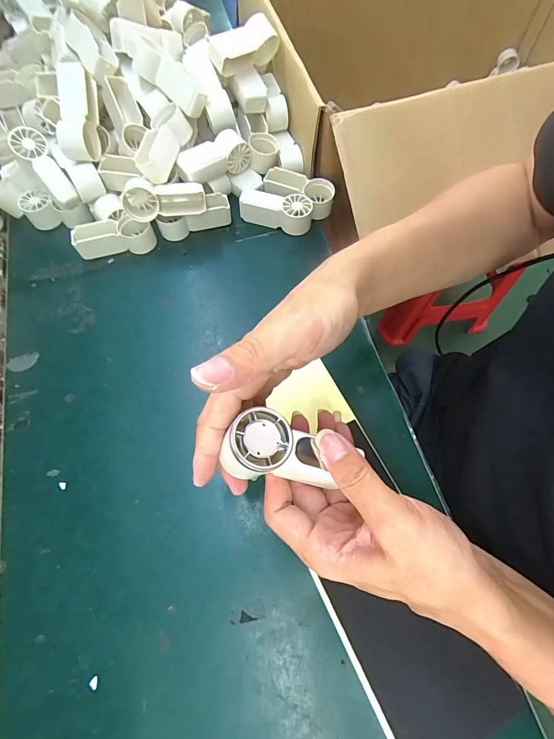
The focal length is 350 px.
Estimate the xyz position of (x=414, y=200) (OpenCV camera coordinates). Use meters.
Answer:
(0.166, -0.203, 0.424)

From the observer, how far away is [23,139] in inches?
16.10

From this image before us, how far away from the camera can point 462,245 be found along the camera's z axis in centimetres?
29.1

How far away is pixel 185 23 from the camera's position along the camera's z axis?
0.533 m

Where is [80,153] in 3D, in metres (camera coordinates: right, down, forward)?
(-0.226, -0.249, 0.406)

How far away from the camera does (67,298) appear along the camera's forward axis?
1.381 feet

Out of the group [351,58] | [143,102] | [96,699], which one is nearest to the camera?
[96,699]

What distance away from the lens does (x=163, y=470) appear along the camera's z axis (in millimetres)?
343

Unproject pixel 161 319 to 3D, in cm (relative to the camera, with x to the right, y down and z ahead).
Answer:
(-13.4, -5.8, 41.1)

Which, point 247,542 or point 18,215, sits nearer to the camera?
point 247,542

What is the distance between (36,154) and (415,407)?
54.0 centimetres

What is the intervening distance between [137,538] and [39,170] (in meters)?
0.428

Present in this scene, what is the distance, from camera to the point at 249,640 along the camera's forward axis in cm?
29.2

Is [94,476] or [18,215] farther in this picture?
[18,215]

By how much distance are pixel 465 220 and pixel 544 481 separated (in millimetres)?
224

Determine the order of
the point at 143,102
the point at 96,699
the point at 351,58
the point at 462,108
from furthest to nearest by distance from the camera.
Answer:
the point at 351,58, the point at 143,102, the point at 462,108, the point at 96,699

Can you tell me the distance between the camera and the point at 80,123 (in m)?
0.393

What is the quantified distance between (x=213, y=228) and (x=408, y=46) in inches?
34.58

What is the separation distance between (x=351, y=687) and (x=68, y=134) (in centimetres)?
60.6

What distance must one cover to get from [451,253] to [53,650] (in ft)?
1.507

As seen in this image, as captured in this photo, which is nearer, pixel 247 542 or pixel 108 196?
pixel 247 542

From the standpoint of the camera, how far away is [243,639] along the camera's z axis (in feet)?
0.957

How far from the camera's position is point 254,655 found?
0.288 m
